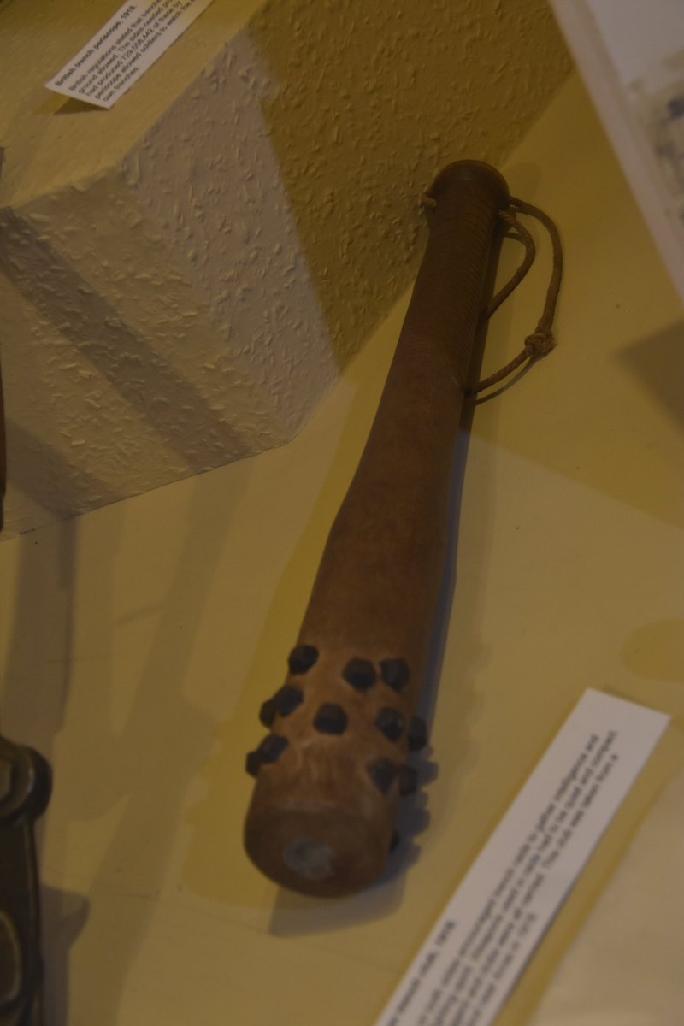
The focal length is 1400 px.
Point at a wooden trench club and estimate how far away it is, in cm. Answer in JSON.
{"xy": [382, 570], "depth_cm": 63.2}
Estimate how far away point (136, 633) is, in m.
0.75
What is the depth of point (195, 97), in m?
0.71
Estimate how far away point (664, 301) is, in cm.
77.1
